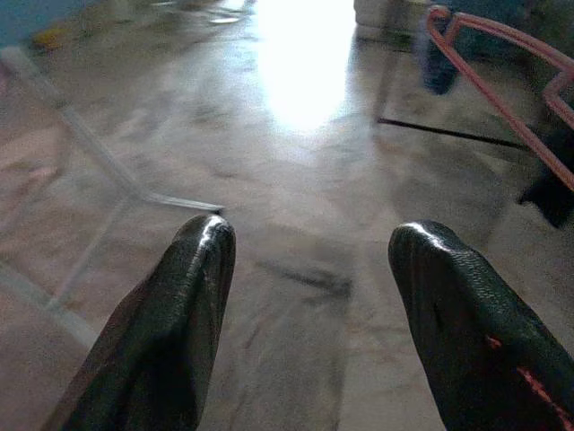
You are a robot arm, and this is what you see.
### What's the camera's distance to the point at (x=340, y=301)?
87 centimeters

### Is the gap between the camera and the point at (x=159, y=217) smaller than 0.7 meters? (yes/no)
No

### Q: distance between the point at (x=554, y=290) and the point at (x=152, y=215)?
104 centimeters

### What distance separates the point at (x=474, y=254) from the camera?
7 centimeters

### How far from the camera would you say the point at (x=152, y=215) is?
98 centimeters

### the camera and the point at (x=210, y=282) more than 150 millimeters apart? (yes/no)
No

